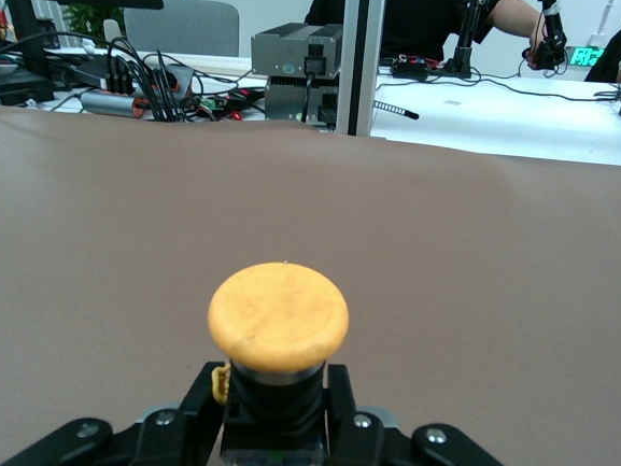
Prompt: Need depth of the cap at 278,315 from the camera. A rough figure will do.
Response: 0.12 meters

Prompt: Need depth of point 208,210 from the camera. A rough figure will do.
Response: 0.36 meters

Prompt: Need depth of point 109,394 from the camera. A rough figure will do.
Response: 0.19 meters

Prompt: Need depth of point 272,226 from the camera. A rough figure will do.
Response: 0.34 meters

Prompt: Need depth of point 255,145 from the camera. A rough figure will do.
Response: 0.50 meters

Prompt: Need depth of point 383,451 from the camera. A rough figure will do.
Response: 0.11 meters

